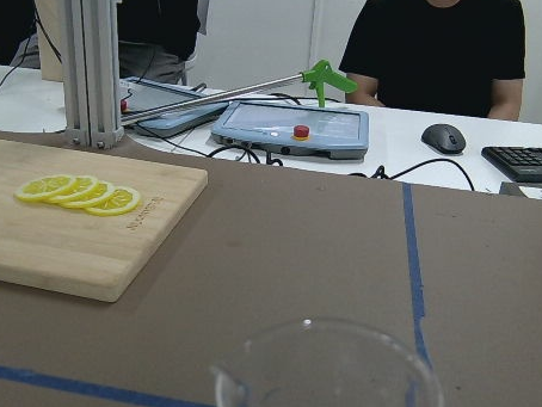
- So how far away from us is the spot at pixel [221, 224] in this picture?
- 0.560 metres
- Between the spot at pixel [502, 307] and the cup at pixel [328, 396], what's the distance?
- 0.363 metres
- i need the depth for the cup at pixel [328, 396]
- 0.154 metres
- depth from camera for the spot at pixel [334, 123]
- 1.121 metres
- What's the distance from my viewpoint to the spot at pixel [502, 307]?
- 0.469 metres
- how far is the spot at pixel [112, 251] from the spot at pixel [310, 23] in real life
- 2.190 metres
